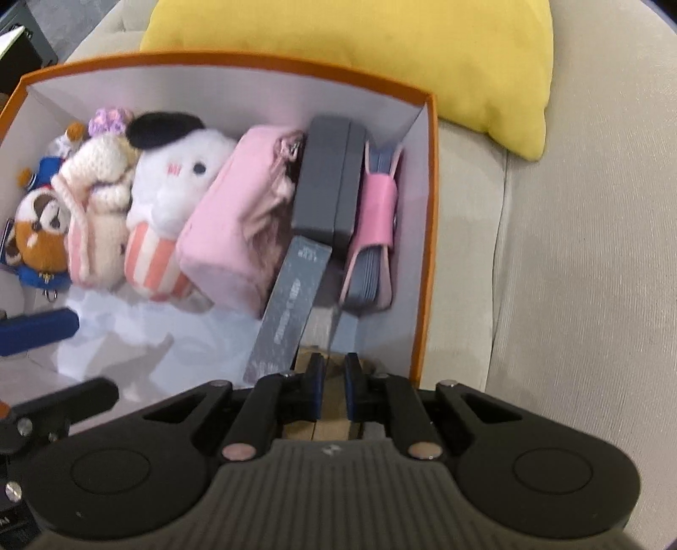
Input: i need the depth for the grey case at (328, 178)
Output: around 16.8 centimetres
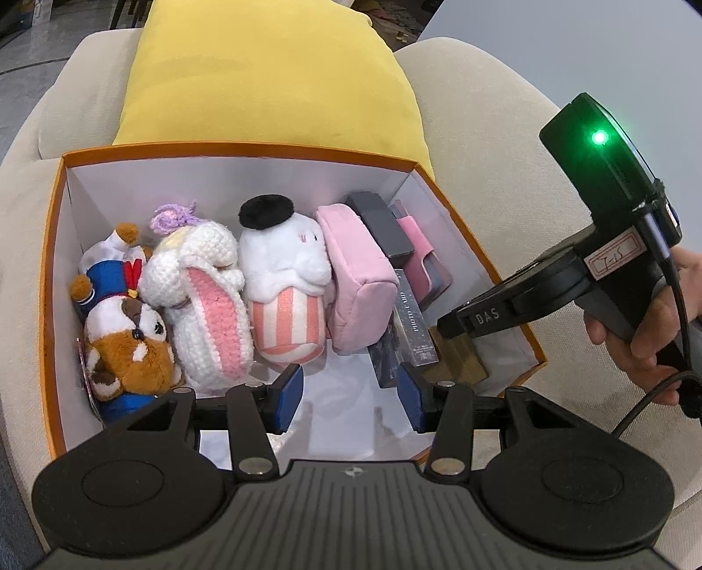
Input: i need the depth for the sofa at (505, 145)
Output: around 40.3 centimetres
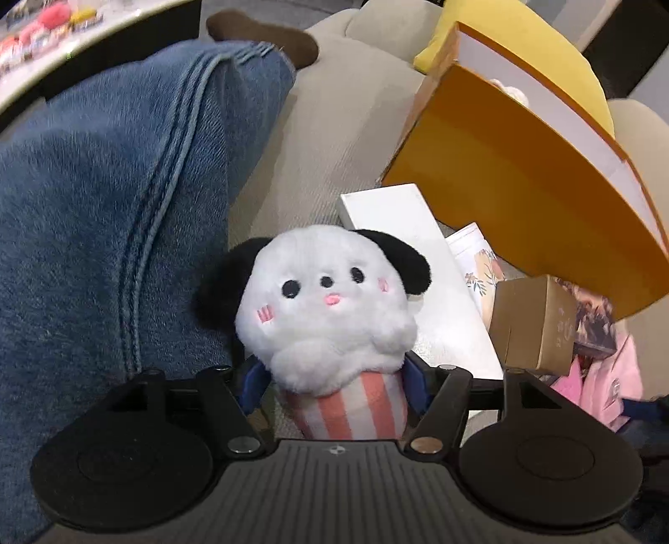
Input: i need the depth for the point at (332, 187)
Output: around 18.5 centimetres
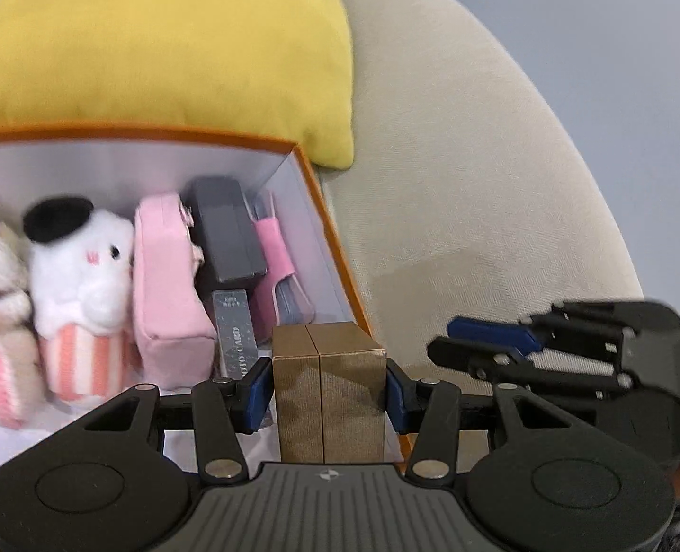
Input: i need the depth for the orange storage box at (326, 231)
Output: around 20.0 centimetres
